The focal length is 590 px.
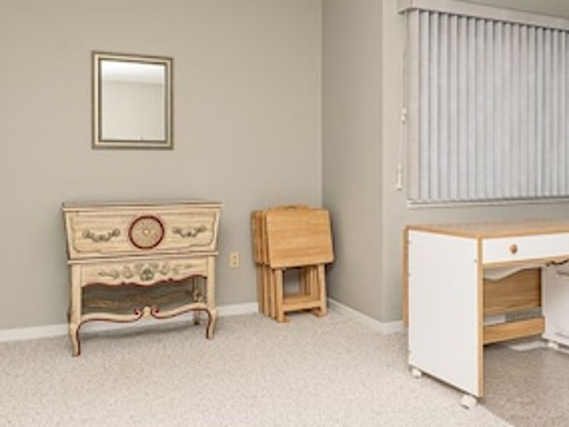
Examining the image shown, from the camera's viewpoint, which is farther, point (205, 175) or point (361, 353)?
point (205, 175)

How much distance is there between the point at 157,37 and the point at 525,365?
9.82 feet

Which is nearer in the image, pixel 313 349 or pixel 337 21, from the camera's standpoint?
pixel 313 349

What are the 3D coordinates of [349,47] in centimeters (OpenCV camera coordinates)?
(46, -115, 394)

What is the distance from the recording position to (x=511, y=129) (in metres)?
3.89

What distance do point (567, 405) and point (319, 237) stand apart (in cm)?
189

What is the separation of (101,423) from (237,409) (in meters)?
0.55

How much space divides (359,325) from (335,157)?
3.87 feet

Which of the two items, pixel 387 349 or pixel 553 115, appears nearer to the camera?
pixel 387 349

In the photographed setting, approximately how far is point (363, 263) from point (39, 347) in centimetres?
200

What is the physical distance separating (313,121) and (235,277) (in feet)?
4.16

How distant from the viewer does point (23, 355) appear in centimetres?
340

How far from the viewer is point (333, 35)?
4.14 meters

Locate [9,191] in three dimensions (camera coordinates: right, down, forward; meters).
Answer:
(-1.63, -0.14, 3.63)

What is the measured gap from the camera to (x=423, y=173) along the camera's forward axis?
3.63m

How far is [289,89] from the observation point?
425 cm

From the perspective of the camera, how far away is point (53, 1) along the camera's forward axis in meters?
3.63

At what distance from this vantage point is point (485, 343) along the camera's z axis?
334 centimetres

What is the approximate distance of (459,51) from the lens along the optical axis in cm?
367

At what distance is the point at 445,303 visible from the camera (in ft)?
8.91

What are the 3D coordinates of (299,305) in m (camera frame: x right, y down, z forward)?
(0.12, 0.61, 4.01)
